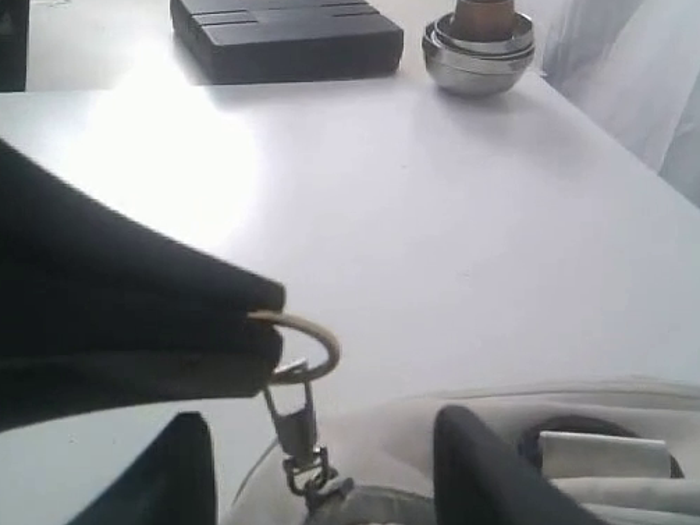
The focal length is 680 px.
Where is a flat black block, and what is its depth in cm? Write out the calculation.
Position in the image: (287, 29)
Edge pixels: (180, 38), (398, 27)
Size in pixels = sqrt((398 - 180)**2 + (38 - 27)**2) = 218 px
Real size ~ 29.3 cm
Depth = focal length * real size / size in pixels = 680 * 29.3 / 218 = 91.4 cm
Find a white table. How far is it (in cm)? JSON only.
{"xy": [452, 213], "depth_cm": 67.5}
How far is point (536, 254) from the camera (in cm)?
63.5
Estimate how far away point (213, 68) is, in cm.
84.3
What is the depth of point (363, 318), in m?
0.55
